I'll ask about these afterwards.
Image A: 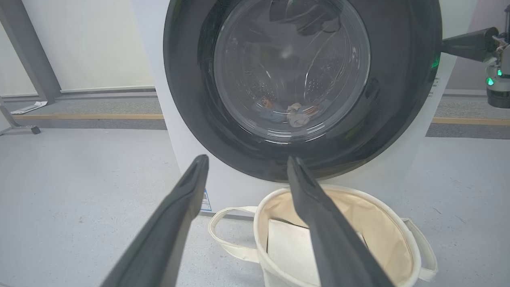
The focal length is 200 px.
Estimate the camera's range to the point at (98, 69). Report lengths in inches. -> About 60.7 in
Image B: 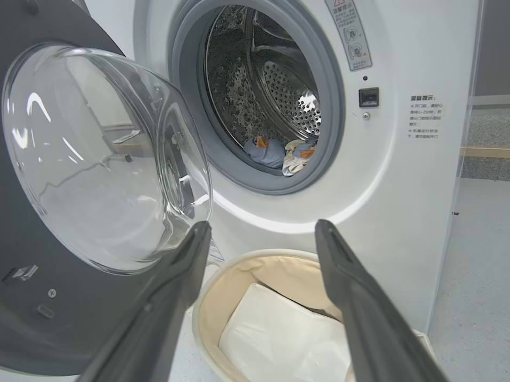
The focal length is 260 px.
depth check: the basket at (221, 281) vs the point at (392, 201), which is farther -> The basket at (221, 281)
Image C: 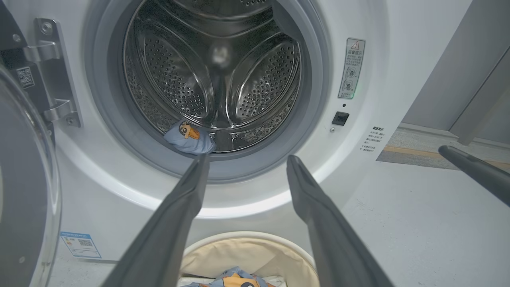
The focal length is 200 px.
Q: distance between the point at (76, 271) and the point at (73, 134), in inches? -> About 16.1 in
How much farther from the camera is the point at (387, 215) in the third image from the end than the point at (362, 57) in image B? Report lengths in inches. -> 5.4 in
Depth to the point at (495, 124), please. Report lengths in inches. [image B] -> About 31.3 in
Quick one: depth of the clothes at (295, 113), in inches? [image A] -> About 20.1 in
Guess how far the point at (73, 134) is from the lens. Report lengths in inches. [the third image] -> About 10.7 in
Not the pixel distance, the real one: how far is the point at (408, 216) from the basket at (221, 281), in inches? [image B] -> About 13.7 in
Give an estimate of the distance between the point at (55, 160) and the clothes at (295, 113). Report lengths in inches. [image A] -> About 54.5 in
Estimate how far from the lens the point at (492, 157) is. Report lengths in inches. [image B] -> About 29.3 in
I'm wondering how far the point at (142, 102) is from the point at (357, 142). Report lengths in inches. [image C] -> About 14.4 in
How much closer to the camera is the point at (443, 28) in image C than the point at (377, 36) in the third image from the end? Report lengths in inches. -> 3.2 in
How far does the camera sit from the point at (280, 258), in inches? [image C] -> About 17.1 in
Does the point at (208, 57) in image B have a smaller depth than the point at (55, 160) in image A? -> Yes
